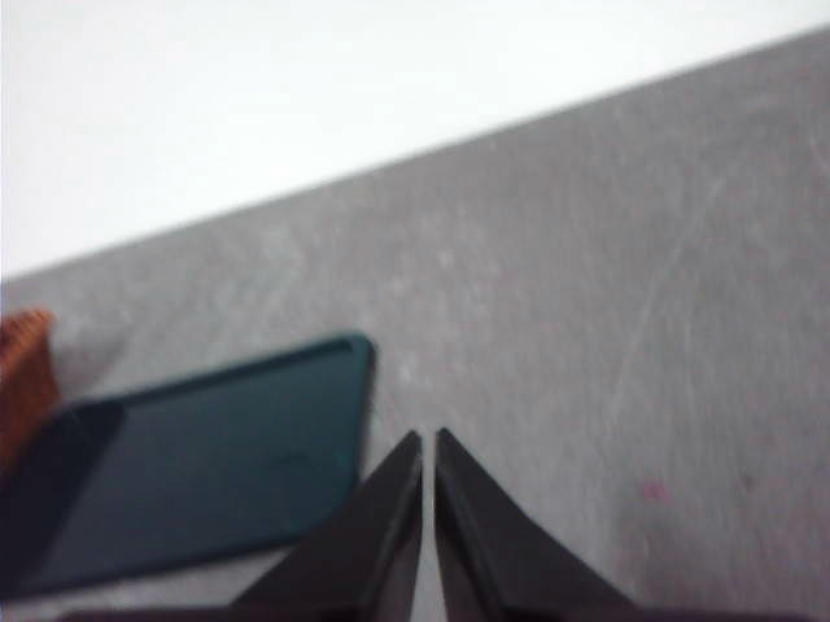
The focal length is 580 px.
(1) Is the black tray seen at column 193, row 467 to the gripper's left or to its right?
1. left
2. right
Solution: 1
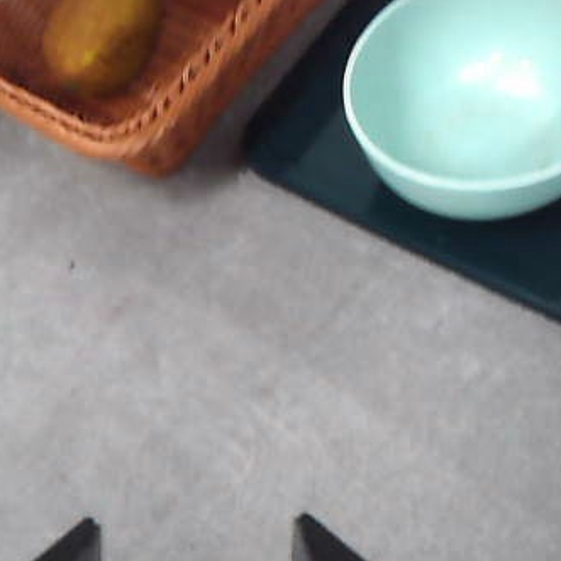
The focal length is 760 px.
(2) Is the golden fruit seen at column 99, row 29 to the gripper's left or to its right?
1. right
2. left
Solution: 2
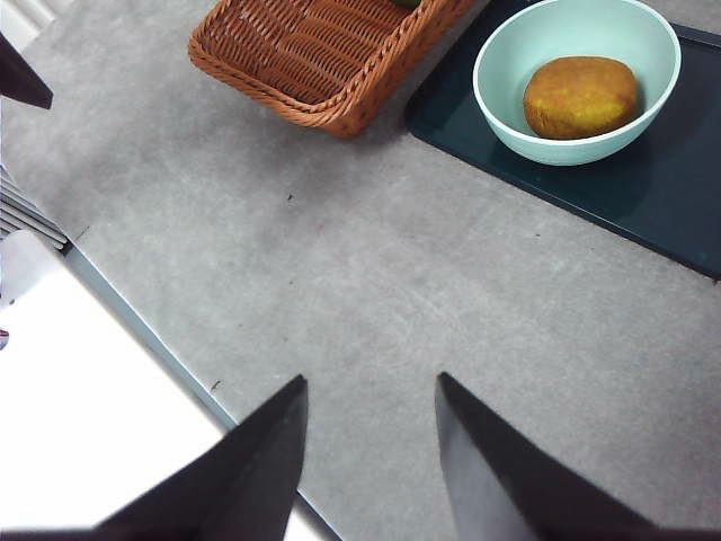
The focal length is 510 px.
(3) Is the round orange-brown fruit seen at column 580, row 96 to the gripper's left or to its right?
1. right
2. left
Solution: 1
